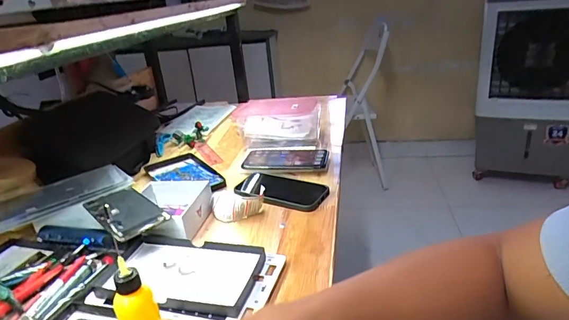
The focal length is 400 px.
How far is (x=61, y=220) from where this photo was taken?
0.564 meters

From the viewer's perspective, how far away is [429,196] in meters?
1.863

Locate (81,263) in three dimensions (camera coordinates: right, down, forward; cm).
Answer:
(-25.0, 12.7, 49.1)

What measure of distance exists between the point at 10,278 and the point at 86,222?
0.403 ft

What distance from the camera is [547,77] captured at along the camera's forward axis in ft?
4.698

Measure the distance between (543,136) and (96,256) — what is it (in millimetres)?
1625

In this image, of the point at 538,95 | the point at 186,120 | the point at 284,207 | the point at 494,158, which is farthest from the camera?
the point at 494,158

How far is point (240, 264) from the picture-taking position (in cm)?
48.7

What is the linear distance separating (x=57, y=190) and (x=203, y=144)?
0.308 m

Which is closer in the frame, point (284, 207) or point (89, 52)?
point (89, 52)

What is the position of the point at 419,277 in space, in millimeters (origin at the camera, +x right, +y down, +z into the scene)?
(109, 95, 322)

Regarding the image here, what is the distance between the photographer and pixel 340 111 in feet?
3.613

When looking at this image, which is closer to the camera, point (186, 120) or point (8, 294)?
point (8, 294)

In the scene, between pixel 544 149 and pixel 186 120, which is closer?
pixel 186 120

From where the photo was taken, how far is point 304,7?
1.202 metres

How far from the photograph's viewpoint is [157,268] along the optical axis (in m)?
0.496

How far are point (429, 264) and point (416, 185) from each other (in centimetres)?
165.2

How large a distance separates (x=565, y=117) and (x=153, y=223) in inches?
61.89

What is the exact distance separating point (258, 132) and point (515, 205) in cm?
142.4

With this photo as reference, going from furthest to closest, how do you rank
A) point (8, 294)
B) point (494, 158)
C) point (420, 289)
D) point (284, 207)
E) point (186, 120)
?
1. point (494, 158)
2. point (186, 120)
3. point (284, 207)
4. point (8, 294)
5. point (420, 289)

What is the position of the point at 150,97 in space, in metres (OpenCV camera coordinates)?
(-0.329, -0.155, 0.979)

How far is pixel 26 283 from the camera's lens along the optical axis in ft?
1.502

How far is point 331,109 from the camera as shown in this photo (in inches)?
42.88
